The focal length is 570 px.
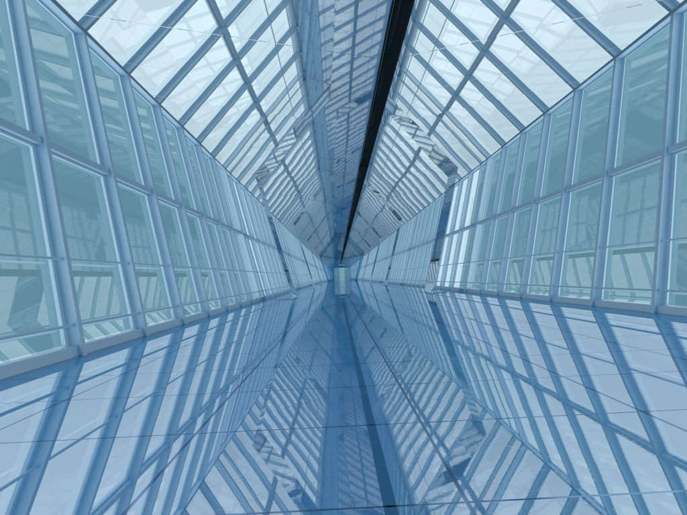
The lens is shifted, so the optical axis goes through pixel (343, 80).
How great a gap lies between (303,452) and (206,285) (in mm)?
23841

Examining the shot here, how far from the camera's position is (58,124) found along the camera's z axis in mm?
32969

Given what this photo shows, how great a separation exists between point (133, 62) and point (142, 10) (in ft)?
8.34

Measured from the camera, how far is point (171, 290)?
9.60 meters

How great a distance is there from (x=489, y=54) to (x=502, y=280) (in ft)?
29.1

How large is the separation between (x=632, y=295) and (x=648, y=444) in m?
31.5

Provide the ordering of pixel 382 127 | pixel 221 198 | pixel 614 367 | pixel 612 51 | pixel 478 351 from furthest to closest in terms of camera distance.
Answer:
pixel 221 198
pixel 382 127
pixel 612 51
pixel 478 351
pixel 614 367

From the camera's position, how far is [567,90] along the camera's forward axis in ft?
42.4

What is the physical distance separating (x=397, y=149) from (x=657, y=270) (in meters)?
7.48

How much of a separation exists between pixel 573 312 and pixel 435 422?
6.76 meters

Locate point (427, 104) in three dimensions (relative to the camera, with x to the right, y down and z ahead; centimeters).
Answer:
(163, 47, 1106)

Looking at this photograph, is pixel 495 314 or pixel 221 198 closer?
pixel 495 314

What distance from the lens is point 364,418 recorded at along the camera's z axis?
2.68 m

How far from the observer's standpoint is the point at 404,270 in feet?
125

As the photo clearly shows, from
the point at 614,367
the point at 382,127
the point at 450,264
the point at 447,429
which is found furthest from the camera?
the point at 450,264

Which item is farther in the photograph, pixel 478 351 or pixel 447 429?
pixel 478 351

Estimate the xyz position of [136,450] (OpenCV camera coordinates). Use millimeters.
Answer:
(-842, 1507, 2309)

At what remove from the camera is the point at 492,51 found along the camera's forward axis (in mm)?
8882

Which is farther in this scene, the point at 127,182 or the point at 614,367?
the point at 127,182

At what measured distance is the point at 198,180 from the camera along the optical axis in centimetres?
2940

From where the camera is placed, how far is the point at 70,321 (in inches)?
227

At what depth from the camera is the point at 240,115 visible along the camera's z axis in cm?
1252

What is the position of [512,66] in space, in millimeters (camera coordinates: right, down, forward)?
(2973, -243, 9969)
